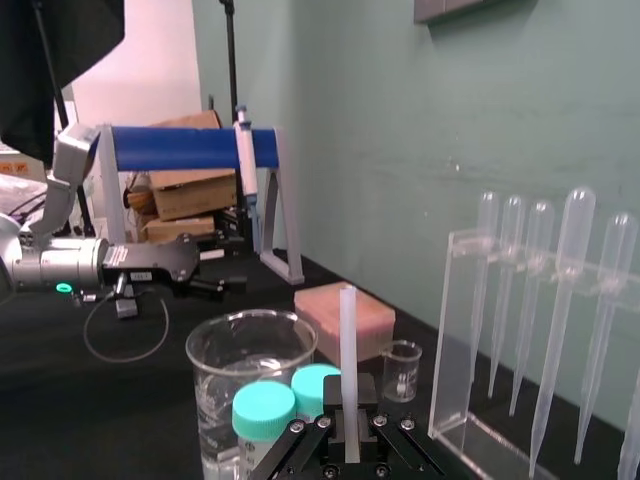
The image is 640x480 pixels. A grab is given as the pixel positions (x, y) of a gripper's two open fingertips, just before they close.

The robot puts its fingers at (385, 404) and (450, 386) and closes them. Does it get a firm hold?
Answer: No

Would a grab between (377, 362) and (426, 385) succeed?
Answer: Yes

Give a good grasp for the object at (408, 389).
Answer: [[371, 371], [429, 378]]

